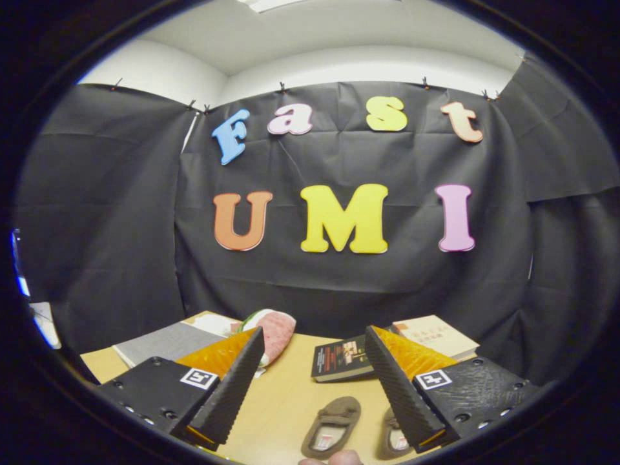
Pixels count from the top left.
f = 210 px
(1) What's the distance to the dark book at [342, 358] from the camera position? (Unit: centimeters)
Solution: 46.3
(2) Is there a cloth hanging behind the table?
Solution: Yes, a cloth hangs behind the table.
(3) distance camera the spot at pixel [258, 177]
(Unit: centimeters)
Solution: 96.9
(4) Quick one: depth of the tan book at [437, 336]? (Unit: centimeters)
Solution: 42.2
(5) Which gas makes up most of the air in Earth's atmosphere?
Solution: Nitrogen makes up most of the air in Earth's atmosphere.
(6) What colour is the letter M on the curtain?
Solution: The letter M is yellow.
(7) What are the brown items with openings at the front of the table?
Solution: They are a pair of shoes that look like slippers or moccasins.
